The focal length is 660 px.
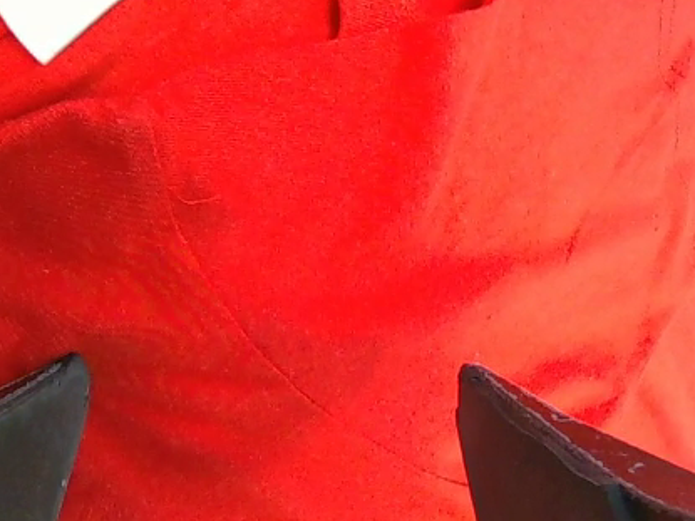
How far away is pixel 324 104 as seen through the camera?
0.570 feet

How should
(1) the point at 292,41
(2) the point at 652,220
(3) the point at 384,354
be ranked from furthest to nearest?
(2) the point at 652,220, (3) the point at 384,354, (1) the point at 292,41

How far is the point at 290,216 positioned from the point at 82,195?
0.170 feet

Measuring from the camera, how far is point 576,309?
0.816ft

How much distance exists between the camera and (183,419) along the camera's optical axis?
159mm

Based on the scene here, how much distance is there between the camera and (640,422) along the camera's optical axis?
0.288 metres

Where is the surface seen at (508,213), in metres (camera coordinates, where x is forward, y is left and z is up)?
(0.218, -0.052, 0.015)

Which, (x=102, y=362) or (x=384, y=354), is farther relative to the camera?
(x=384, y=354)

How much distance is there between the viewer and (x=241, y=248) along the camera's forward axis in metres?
0.161

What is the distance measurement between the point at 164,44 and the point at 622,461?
124 mm

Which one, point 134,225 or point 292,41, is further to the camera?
point 292,41

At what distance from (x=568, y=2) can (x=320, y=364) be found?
14.4 centimetres

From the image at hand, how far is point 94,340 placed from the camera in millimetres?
145

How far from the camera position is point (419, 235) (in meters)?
0.190

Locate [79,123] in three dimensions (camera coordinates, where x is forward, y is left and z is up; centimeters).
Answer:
(13.4, 5.6, 2.9)

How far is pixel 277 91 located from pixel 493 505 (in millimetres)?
108

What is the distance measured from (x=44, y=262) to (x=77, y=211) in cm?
1.3

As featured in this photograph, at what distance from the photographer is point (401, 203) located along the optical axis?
182 mm

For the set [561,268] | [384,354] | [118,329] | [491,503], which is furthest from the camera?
[561,268]

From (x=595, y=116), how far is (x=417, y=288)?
0.099 metres

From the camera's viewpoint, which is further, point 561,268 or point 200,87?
point 561,268

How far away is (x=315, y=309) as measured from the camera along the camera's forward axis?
6.86 inches

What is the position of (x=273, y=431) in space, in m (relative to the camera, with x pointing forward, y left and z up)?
(0.173, 0.020, -0.046)
